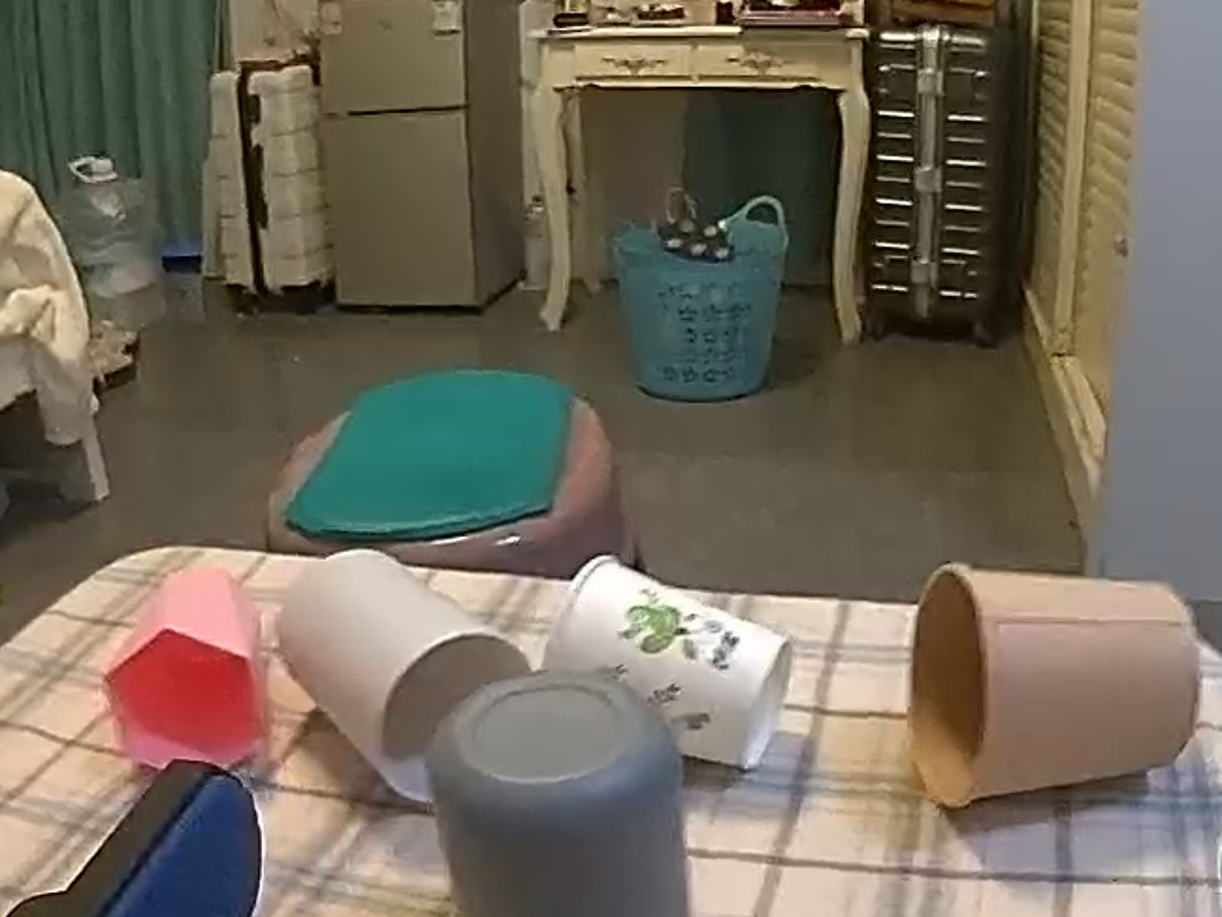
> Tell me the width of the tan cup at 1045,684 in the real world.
0.08 m
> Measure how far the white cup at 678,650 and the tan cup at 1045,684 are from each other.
0.13 m
